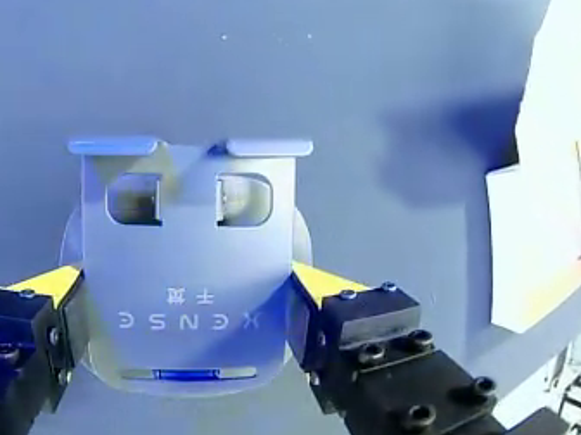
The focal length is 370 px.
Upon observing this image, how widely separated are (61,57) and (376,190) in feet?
0.790

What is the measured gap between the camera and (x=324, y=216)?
9.83 inches

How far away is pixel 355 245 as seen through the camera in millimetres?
258

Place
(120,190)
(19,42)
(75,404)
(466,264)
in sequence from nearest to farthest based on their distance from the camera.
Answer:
(120,190), (19,42), (75,404), (466,264)

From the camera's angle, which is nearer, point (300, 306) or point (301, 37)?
point (300, 306)

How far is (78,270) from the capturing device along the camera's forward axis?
0.310 feet

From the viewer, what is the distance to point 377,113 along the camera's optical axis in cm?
25.6

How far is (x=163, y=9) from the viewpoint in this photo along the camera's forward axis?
0.210 metres

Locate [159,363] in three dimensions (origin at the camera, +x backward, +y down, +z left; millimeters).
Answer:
(-107, 49, 38)

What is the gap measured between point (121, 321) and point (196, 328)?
0.023m

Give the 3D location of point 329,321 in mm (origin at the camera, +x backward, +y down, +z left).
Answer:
(-87, 26, -10)

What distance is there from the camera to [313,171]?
0.806 ft

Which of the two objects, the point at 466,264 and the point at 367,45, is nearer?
the point at 367,45

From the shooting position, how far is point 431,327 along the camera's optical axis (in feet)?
0.931

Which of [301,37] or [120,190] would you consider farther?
[301,37]

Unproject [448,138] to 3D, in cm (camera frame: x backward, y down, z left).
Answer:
(-27.6, -5.5, -13.2)

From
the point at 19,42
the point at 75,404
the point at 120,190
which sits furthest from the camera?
the point at 75,404

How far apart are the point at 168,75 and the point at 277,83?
7.4 centimetres

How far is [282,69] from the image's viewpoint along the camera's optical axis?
235mm

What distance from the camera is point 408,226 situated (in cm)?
26.9

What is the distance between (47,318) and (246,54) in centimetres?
20.9

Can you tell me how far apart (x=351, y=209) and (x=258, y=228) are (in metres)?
0.159
